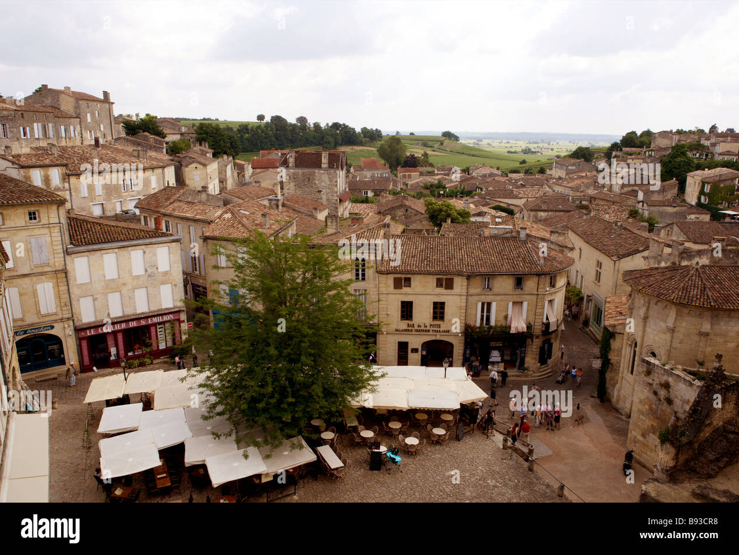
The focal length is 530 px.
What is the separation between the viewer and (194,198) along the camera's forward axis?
151ft

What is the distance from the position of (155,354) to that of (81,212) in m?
19.2

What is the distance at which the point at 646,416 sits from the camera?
22.8m

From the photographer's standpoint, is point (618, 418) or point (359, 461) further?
point (618, 418)

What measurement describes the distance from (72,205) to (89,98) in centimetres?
4530

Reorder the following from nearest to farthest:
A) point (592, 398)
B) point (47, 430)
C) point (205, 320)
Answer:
point (47, 430)
point (592, 398)
point (205, 320)

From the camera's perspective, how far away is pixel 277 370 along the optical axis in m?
19.7

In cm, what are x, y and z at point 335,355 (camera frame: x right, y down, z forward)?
(-135, 309, 2097)

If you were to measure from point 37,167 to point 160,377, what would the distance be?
2468cm

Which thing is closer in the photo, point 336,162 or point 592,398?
point 592,398

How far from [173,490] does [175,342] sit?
15.0 meters

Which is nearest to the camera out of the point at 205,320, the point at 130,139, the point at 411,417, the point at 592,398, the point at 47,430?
the point at 47,430

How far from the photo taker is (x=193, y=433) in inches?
790

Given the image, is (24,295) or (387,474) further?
(24,295)

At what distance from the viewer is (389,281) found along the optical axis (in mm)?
32219

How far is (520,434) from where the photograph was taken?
25250 millimetres

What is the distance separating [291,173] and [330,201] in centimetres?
708

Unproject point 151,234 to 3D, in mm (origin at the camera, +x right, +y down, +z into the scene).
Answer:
(-12846, -2521, 31265)

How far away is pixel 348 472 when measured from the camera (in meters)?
20.7

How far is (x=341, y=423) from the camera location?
24.3 metres

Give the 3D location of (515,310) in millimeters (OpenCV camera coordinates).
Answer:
(8958, 2048, 32469)

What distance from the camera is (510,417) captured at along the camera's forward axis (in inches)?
1075

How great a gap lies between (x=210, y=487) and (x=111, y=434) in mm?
6387
